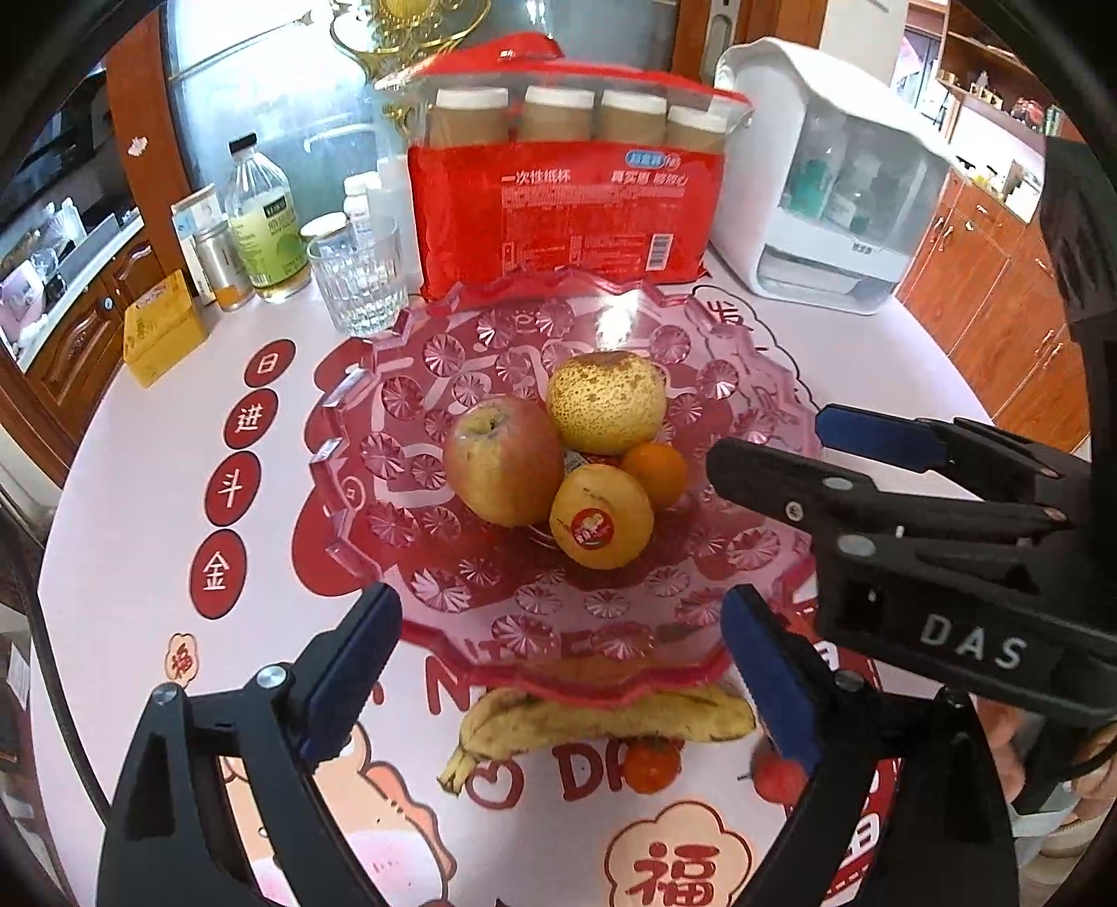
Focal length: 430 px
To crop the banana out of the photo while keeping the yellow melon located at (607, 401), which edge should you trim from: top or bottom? Bottom.
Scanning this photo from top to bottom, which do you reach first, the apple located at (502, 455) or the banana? The apple.
